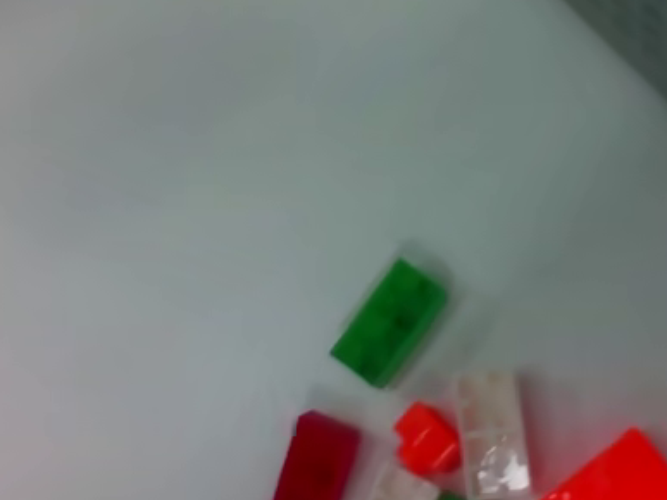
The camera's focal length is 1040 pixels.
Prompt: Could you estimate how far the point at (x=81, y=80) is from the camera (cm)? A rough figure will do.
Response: Around 34 centimetres.

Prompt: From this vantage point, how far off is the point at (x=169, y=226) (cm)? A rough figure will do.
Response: 31 centimetres from the camera.

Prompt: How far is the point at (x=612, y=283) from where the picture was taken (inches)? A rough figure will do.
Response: Maybe 11 inches.

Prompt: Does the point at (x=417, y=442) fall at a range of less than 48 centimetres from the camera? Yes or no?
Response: Yes

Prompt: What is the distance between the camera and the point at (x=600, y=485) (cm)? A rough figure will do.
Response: Estimated at 25 centimetres.

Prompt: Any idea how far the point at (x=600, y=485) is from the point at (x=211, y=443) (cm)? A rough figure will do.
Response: About 11 centimetres apart.

